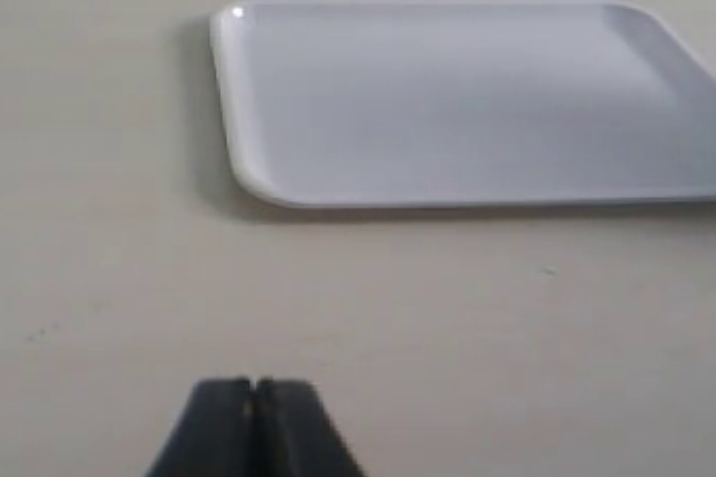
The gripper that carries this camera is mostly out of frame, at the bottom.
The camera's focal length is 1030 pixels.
### Tool tip moves 1 m along its heading. Still short of the tray at (488,104) afterwards? Yes or no?
no

### Give the horizontal offset in the image from the fingertips to the tray at (488,104). I need it in meters. A rough figure will do. Tell me briefly.
0.12 m to the right.

